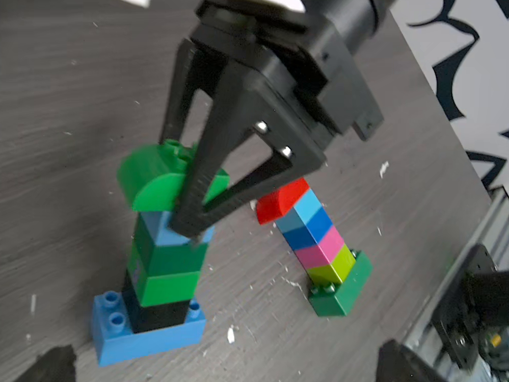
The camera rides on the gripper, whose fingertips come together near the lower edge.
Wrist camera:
end effector tip to the blue brick at [119, 345] distance: 11.3 cm
the bright green brick at [327, 275] depth along approach from the gripper tips: 17.0 cm
the bright green brick at [327, 275] horizontal side vs hand: right
